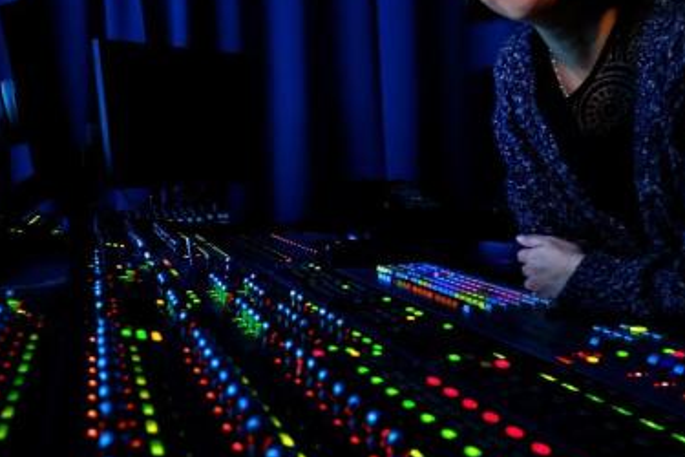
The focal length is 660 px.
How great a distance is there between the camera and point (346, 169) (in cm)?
235

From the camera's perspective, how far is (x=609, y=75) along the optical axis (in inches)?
46.1

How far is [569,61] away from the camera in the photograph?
131 centimetres

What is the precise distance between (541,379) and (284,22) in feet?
6.27

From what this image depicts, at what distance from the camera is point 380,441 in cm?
39

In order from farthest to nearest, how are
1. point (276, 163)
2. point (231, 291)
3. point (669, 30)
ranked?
point (276, 163) > point (669, 30) > point (231, 291)

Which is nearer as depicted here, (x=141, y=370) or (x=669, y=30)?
(x=141, y=370)

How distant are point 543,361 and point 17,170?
1.97 meters

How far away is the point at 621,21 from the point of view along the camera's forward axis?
118 centimetres

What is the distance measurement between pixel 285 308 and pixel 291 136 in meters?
1.62

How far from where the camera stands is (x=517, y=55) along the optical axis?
137 centimetres

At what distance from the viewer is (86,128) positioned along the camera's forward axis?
208 cm

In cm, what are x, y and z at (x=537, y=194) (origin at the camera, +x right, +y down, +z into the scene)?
(36, -6, 134)

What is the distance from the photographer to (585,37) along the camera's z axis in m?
1.25

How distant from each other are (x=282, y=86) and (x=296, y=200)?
382 millimetres

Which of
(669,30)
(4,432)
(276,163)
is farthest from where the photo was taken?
(276,163)

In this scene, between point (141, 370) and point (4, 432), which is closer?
point (4, 432)

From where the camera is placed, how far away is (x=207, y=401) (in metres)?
0.45

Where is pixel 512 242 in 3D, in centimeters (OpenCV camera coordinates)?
(37, 3, 157)

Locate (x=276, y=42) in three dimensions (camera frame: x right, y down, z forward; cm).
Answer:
(-23, -62, 223)

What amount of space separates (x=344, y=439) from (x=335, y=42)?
209cm

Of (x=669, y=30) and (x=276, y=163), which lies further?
(x=276, y=163)

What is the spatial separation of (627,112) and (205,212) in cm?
112
